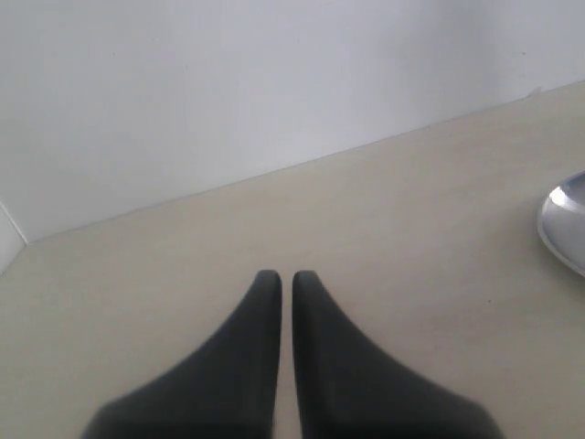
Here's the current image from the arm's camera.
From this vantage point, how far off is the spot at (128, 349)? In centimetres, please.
It's roughly 43.5 cm from the lens.
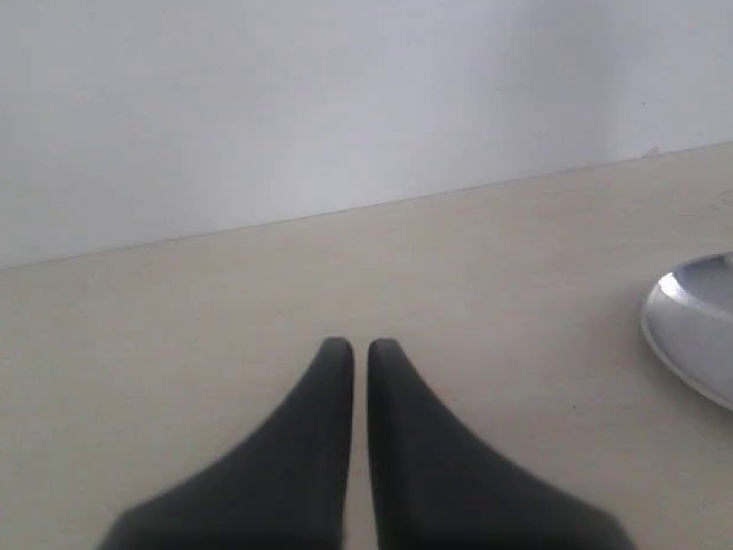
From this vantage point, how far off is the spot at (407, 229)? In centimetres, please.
It's roughly 63.6 cm from the lens.
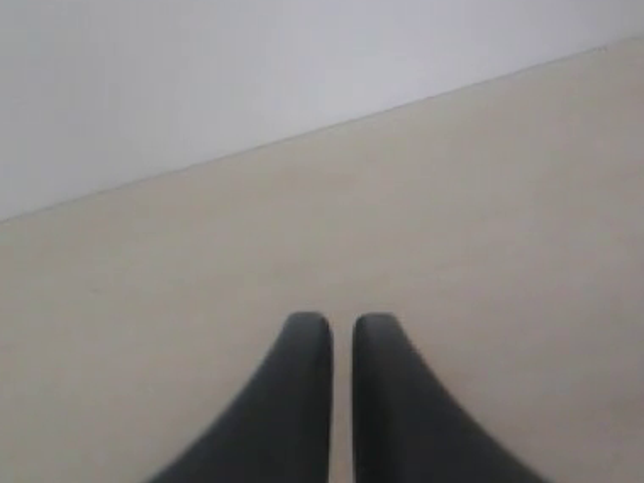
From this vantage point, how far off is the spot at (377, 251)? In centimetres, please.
It's roughly 52.1 cm from the lens.
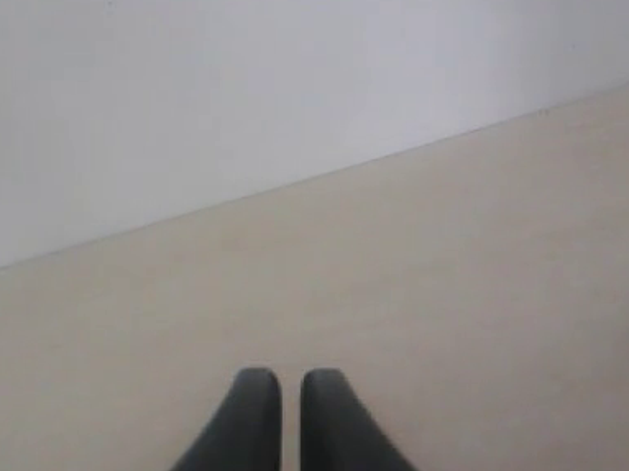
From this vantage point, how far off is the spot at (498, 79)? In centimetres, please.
It's roughly 67.4 cm from the lens.
